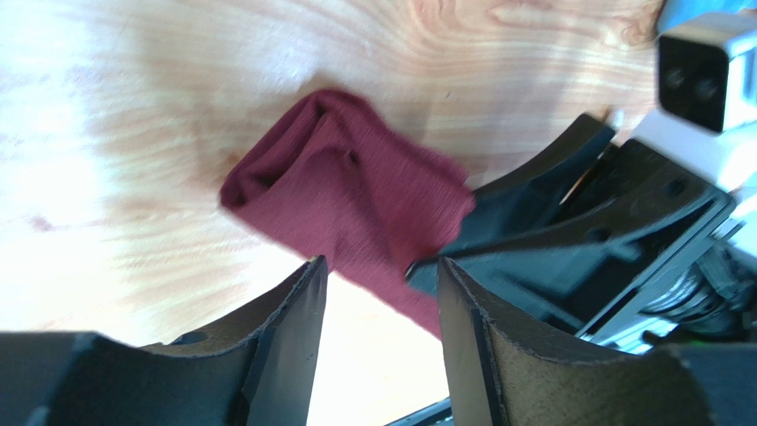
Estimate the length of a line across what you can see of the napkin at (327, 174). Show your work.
True size: about 9.9 cm
Endpoints: (263, 137), (446, 245)
Size in the image = sqrt((446 - 263)^2 + (245 - 137)^2) = 212 px
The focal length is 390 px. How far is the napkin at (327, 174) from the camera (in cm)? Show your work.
Distance from the camera = focal length * true size / size in the image = 390 * 9.9 / 212 = 18.2 cm
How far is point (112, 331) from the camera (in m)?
0.19
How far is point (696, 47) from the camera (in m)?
0.16
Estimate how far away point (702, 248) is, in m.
0.16
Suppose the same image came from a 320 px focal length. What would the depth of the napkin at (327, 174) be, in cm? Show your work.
Distance from the camera = focal length * true size / size in the image = 320 * 9.9 / 212 = 14.9 cm
